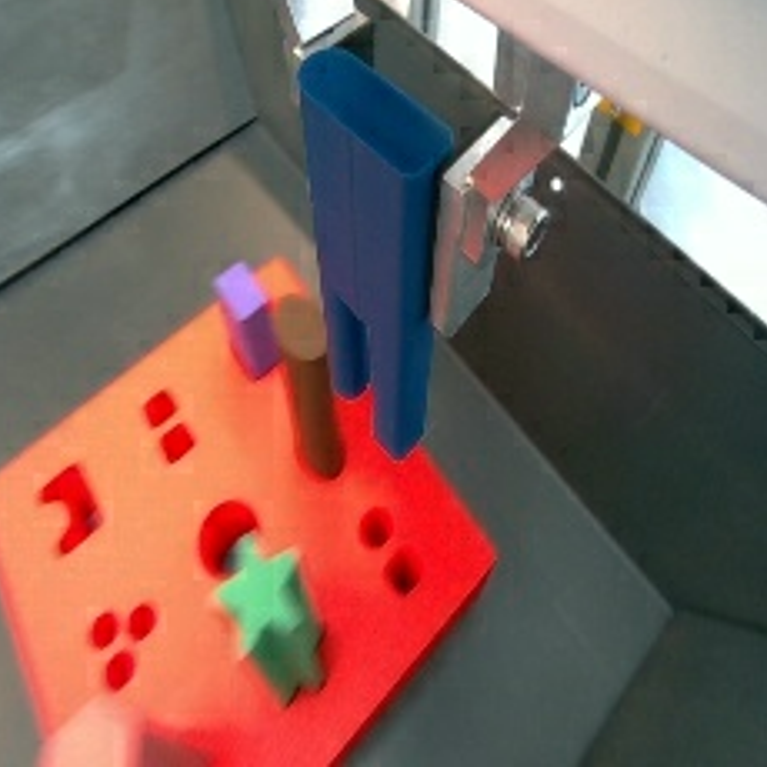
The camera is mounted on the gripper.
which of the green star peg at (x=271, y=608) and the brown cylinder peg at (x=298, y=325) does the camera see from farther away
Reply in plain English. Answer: The brown cylinder peg, by depth.
